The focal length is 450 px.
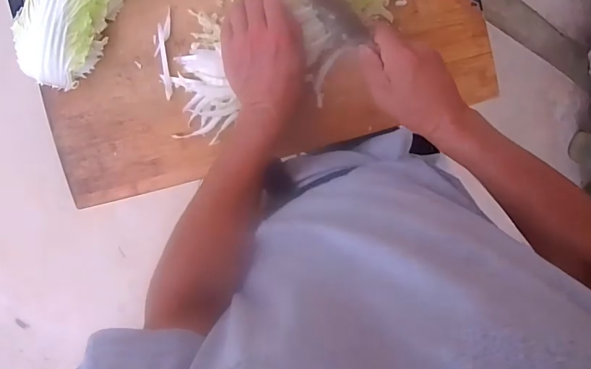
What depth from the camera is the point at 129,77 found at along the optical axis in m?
0.513

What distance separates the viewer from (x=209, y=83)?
1.634 feet

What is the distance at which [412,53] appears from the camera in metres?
0.381

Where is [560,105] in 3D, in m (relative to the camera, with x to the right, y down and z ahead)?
(1.051, -0.287, 1.529)

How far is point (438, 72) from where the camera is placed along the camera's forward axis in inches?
15.46

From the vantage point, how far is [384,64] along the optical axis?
1.308 ft

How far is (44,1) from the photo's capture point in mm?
433

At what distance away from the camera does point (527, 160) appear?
0.366m

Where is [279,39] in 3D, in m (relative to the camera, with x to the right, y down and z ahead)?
(-0.019, -0.151, 0.451)

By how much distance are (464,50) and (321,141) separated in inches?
8.65

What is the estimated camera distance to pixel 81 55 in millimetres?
467

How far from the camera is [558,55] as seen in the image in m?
1.491

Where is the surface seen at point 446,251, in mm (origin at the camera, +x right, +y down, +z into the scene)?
(102, 49, 294)
